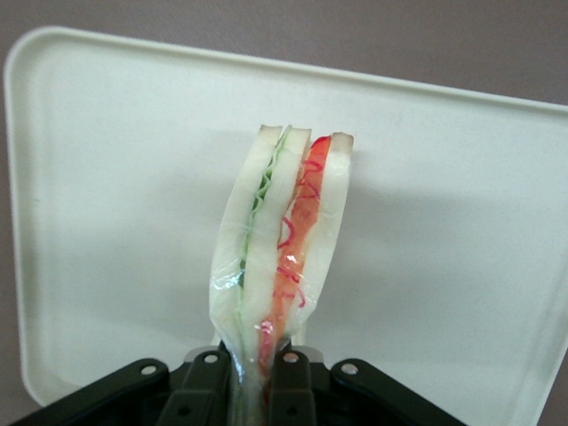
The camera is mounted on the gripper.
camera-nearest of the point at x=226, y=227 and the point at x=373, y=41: the point at x=226, y=227
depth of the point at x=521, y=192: 22.4 cm
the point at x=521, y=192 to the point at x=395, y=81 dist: 11.0 cm
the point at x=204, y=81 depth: 21.1 cm
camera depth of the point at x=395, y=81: 20.7 cm
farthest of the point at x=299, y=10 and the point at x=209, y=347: the point at x=299, y=10
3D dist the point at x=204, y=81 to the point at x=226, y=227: 11.8 cm
